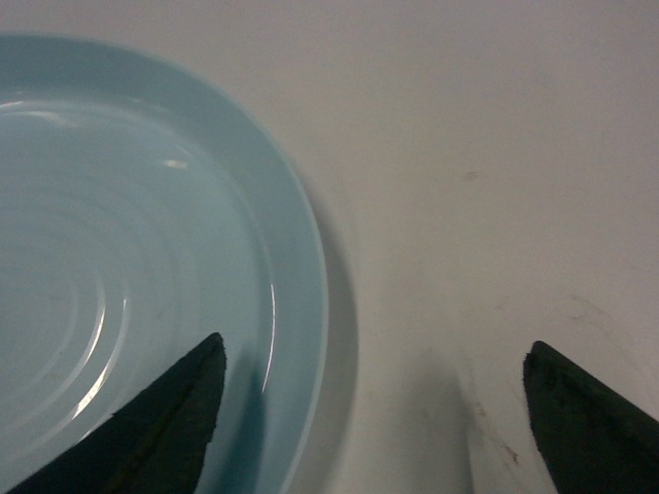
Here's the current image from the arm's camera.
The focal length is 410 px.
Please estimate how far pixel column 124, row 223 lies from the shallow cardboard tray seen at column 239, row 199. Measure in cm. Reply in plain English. I can't spot any shallow cardboard tray.
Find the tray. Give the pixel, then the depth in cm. column 135, row 237, 12.9 centimeters
